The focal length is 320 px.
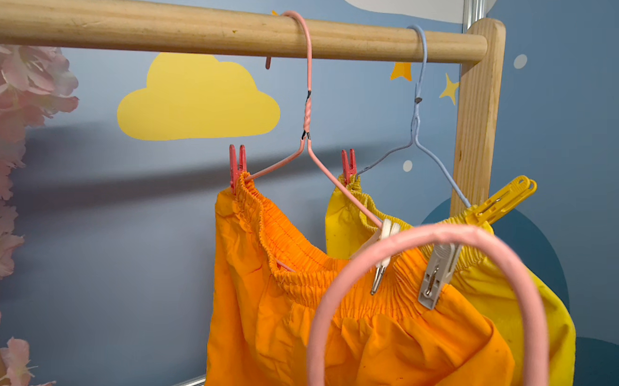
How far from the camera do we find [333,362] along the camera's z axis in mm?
283

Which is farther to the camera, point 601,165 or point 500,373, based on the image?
point 601,165

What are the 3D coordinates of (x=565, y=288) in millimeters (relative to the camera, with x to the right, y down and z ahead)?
(493, 173, 585)

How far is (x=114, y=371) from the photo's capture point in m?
0.51

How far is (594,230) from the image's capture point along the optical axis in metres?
0.54

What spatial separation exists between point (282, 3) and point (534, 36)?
449mm

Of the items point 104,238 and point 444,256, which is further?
point 104,238

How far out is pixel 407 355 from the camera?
0.23 meters

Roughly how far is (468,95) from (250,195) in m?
0.29

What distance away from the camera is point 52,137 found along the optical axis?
43.7 centimetres

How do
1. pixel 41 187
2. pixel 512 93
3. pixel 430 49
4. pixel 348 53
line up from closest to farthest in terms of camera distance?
pixel 348 53 < pixel 430 49 < pixel 41 187 < pixel 512 93

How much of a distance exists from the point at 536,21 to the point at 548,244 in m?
0.38

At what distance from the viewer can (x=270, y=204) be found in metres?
0.38

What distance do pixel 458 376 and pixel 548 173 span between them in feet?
1.81

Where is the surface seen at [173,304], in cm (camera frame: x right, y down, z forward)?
(-23.5, 18.2, 53.3)

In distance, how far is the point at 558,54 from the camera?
561 mm

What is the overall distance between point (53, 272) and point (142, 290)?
0.12 metres

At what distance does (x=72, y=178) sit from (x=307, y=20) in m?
0.39

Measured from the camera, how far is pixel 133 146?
1.560ft

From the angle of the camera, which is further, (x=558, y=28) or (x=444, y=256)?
(x=558, y=28)

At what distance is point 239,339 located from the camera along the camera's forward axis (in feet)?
1.36

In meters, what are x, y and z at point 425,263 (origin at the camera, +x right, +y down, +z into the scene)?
(0.081, 0.047, 0.215)

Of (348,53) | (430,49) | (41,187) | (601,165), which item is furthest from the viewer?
(601,165)
